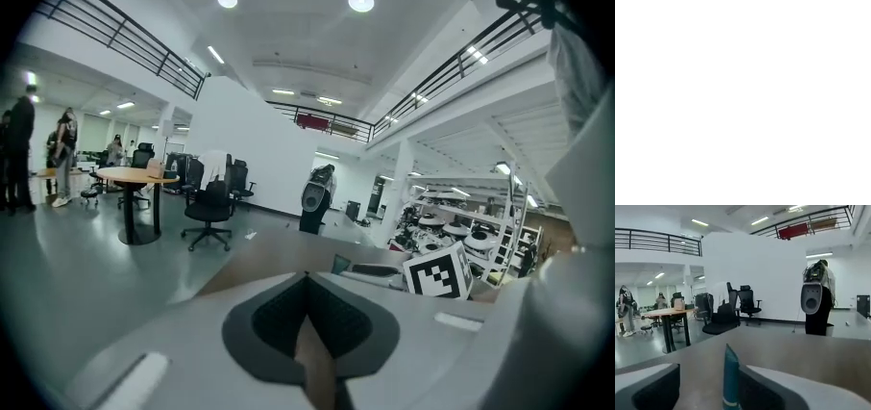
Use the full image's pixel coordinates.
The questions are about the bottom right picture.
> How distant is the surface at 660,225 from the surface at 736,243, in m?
3.13 m
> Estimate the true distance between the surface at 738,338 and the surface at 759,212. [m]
8.38 m
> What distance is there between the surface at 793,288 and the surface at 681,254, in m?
4.09 m
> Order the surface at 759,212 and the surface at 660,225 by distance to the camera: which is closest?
the surface at 660,225
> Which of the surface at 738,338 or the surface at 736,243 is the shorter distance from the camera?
the surface at 738,338
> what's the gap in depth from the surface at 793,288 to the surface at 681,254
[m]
0.75 m
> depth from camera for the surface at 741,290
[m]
3.69 m
